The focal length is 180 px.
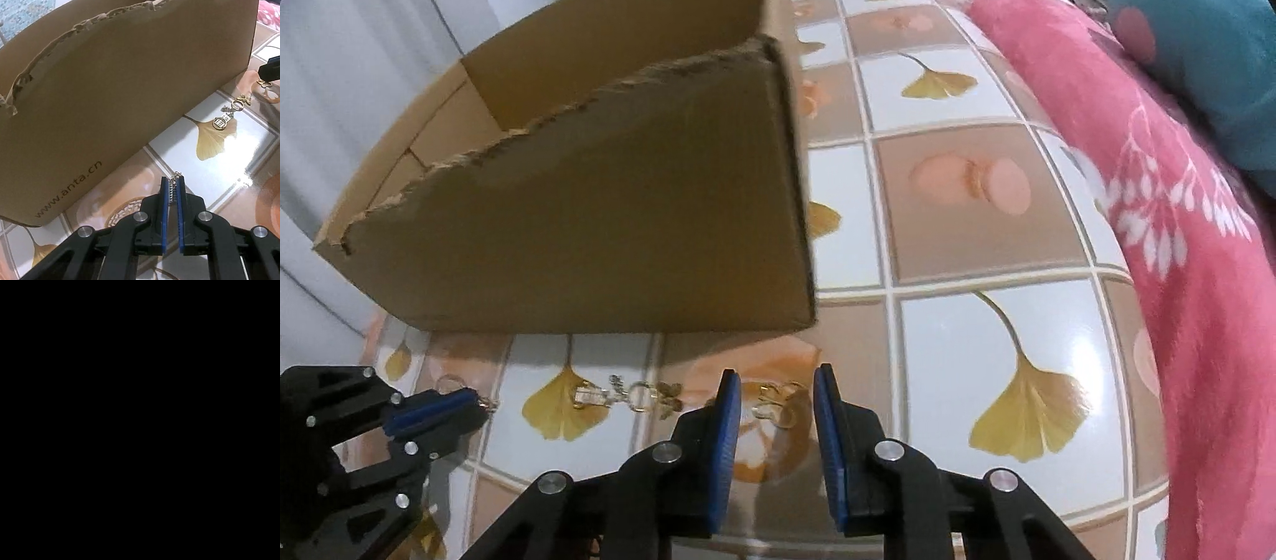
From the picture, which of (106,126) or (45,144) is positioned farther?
(106,126)

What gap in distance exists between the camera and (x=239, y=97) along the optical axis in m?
0.157

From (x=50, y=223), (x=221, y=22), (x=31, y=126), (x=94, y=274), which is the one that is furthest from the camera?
(x=50, y=223)

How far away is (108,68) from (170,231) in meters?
0.111

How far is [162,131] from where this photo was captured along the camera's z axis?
15.8cm

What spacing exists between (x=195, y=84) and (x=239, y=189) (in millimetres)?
93

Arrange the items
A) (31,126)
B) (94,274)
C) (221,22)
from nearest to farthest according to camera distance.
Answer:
(94,274) → (31,126) → (221,22)

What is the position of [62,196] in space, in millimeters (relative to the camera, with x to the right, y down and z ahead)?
(-64, 45, 129)

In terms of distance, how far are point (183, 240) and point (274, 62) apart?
17.1 cm

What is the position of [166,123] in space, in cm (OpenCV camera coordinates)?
(2.3, -1.5, 15.4)

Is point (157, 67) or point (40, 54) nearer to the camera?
point (40, 54)

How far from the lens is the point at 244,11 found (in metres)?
0.108

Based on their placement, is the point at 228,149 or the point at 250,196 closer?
the point at 250,196

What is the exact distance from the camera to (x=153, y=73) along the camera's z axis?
10.6 centimetres

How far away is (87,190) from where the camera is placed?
144mm

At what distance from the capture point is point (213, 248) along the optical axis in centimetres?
5.7

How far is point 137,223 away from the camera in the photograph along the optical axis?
7.7 cm

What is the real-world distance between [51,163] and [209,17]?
143mm

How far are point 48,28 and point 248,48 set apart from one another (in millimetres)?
277

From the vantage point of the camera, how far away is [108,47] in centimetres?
7.7

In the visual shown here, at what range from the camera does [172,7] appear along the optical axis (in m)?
0.078

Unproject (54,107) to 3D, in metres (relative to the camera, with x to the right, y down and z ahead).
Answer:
(-0.043, -0.016, 0.081)

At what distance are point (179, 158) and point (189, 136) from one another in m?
0.022
